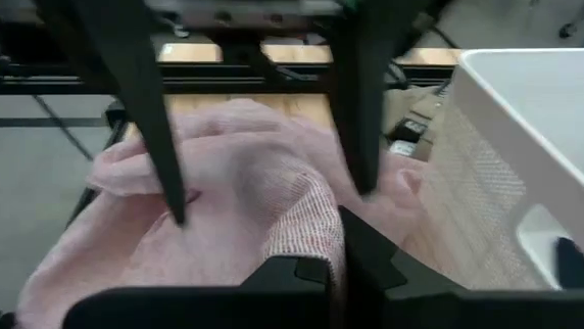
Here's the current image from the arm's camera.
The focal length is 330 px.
the surface at (196, 78) / the surface at (19, 154) distance: 134.0 cm.
the surface at (2, 136) / the surface at (0, 237) distance: 60.4 cm.
the surface at (202, 100) / the surface at (516, 98) distance: 42.8 cm.
the surface at (0, 237) or the surface at (2, 136) nearer camera: The surface at (0, 237).
